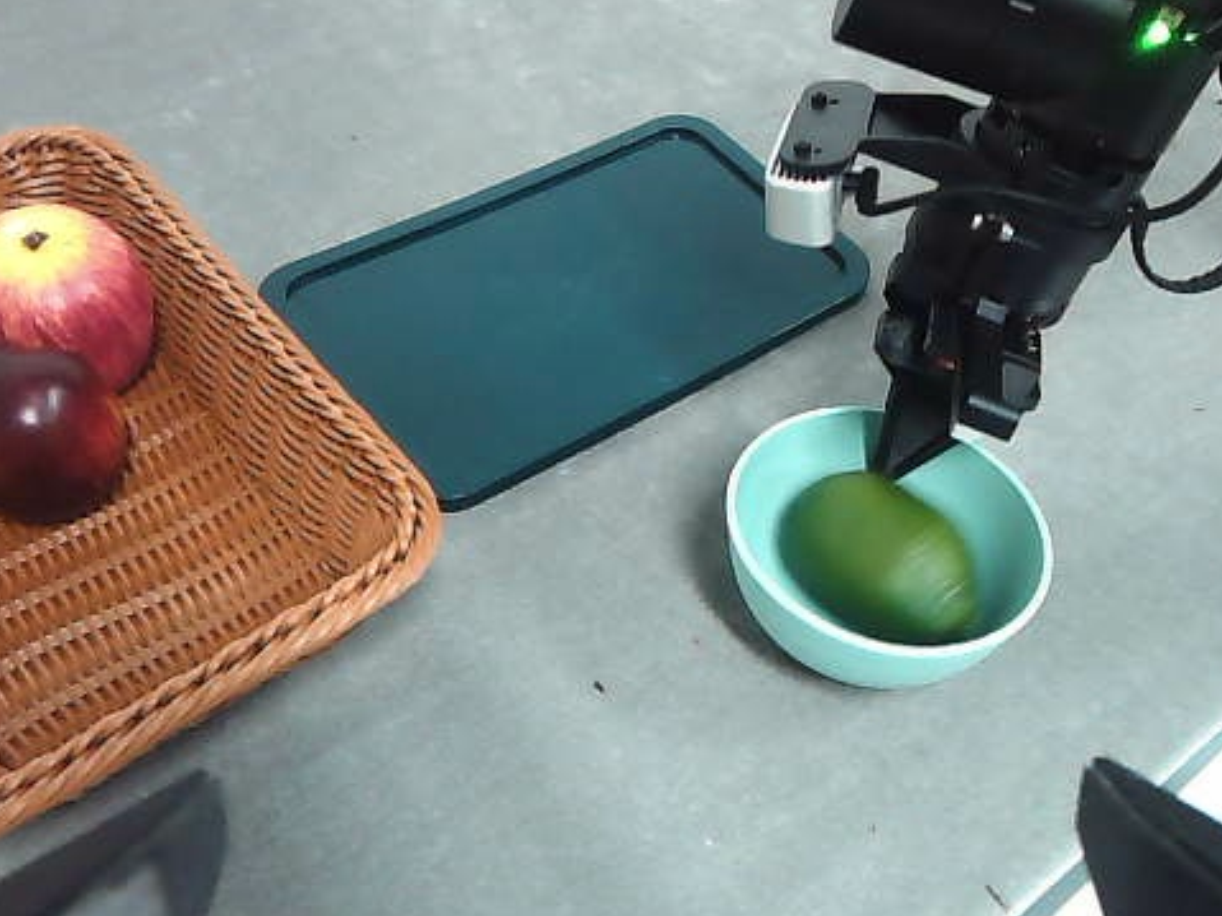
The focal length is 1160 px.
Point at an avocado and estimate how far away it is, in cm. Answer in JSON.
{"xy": [881, 557], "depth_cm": 42.5}
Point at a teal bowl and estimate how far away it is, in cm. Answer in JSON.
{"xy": [1001, 636], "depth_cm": 39.9}
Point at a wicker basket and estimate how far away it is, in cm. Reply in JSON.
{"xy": [309, 547], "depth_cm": 45.1}
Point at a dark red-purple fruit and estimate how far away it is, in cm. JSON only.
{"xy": [29, 424], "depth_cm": 40.9}
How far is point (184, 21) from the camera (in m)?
0.67
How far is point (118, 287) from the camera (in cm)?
45.3
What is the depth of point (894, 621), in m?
0.42
